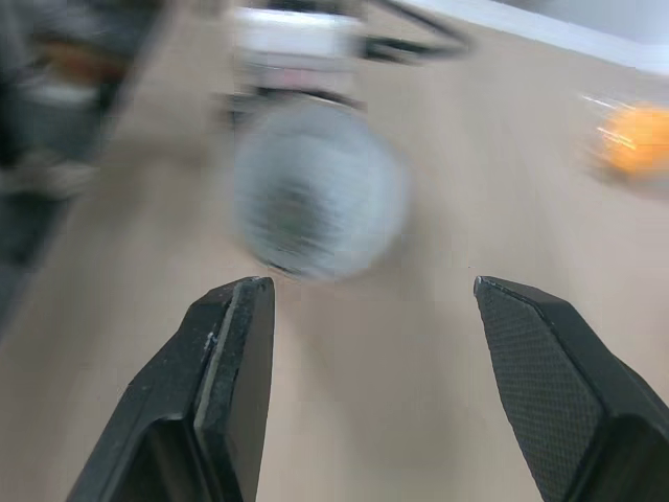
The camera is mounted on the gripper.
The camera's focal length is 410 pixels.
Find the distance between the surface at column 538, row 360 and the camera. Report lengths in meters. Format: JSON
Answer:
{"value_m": 0.072}
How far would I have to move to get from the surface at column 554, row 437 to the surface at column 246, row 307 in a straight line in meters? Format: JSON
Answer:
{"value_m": 0.057}
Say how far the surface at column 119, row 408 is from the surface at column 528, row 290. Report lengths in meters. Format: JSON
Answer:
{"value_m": 0.078}
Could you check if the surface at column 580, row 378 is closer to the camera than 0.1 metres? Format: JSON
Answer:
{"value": true}
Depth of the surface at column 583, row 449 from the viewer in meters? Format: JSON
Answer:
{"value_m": 0.060}
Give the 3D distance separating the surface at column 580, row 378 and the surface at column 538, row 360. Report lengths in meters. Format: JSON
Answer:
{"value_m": 0.011}
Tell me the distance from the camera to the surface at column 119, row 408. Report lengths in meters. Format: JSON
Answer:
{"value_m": 0.058}
